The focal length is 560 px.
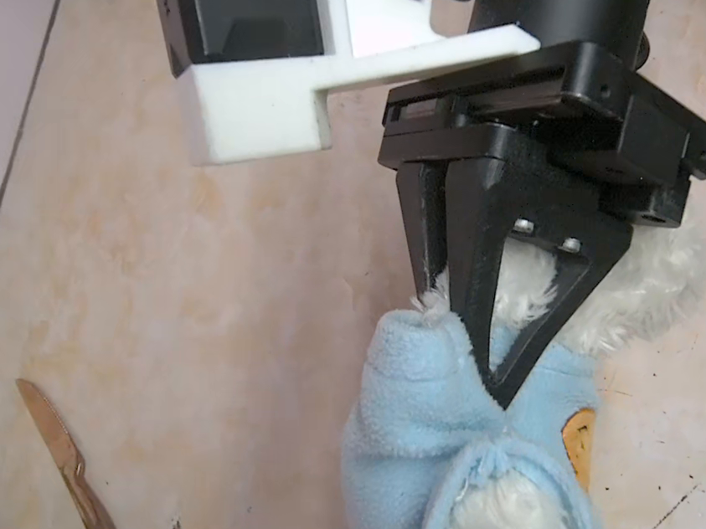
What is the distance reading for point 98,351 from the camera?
19.79 inches

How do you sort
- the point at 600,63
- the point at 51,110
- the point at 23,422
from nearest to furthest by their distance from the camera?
the point at 600,63 → the point at 23,422 → the point at 51,110

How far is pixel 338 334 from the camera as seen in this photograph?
1.293 ft

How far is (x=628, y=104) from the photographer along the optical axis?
0.134 metres

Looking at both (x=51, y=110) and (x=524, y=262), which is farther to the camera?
(x=51, y=110)

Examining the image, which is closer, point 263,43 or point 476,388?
point 263,43

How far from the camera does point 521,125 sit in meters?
0.160

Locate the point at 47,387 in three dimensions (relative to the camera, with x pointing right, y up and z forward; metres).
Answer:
(-0.249, -0.097, 0.518)

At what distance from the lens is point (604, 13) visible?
158mm

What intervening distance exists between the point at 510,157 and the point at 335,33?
0.054 meters

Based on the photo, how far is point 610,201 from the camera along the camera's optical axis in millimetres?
164

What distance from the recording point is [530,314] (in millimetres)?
177

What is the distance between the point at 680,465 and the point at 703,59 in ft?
0.770

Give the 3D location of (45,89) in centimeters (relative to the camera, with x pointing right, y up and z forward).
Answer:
(-32.6, 17.9, 68.5)

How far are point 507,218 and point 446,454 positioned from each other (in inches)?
2.48

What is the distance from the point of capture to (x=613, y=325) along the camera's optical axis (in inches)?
7.46

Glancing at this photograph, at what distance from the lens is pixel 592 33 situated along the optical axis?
158 millimetres

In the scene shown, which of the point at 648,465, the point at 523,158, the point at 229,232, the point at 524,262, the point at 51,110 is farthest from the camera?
the point at 51,110

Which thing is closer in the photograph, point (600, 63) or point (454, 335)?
point (600, 63)

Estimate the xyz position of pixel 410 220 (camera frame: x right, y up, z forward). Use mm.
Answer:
(21, 14, 187)

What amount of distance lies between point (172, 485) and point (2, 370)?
0.761ft

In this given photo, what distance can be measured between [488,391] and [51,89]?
65.7 cm

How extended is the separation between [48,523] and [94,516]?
48mm
